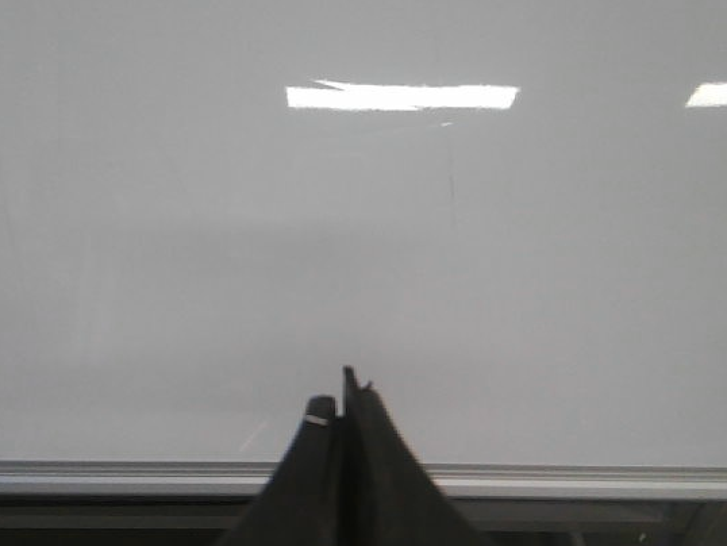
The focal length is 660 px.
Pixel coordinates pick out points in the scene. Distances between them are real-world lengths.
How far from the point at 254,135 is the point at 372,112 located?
0.06m

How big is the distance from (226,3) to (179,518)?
0.951 ft

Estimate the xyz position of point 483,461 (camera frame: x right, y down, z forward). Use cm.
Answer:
(6.6, 10.4, 37.4)

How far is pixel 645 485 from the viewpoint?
1.216ft

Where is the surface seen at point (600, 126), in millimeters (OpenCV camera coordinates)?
(117, -73, 336)

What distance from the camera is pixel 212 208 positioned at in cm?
33.6

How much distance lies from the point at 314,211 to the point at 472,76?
102 mm

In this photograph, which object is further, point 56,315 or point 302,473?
point 56,315

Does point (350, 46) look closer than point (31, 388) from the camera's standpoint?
Yes

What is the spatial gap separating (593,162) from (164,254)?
0.22 m

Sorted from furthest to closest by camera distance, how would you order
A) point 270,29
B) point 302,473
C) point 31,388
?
point 31,388
point 270,29
point 302,473

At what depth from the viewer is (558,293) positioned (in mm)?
354

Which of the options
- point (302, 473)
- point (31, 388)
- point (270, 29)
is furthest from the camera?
point (31, 388)

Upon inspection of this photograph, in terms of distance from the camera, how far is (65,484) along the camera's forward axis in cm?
35.8

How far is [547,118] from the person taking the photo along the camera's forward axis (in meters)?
0.33

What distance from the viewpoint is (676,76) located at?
33.3 cm

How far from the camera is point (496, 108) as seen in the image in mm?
332

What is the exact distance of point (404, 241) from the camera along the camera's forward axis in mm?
344

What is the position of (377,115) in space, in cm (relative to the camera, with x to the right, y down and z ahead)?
(0.7, -7.8, 33.0)

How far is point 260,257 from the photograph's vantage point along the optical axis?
34.2cm

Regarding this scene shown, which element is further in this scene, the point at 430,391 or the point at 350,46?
the point at 430,391

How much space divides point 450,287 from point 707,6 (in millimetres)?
181

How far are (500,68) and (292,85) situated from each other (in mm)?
102
